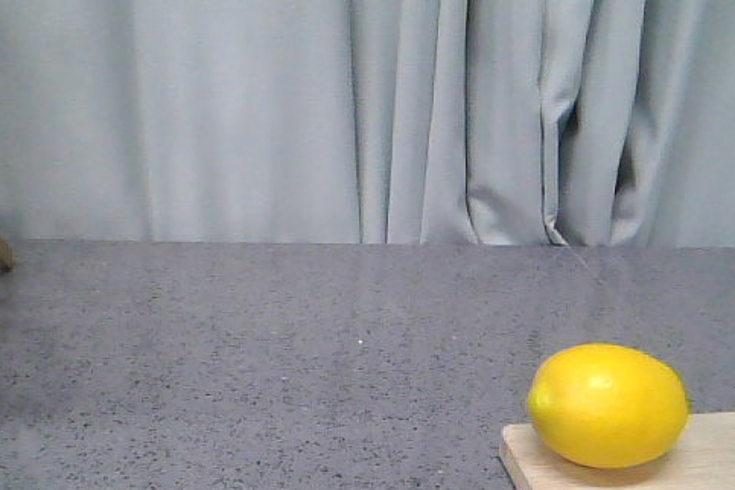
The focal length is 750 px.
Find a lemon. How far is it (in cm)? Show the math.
Position in the image: (604, 404)
Opposite edges: (532, 385), (683, 428)
Size in pixels = √((683 - 532)² + (428 - 385)²) = 157 px
Real size ≈ 7.7 cm
Depth = focal length · real size / size in pixels = 750 · 7.7 / 157 = 36.8 cm
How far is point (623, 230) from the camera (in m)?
0.759
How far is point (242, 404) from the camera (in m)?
0.472
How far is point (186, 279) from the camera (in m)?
0.636
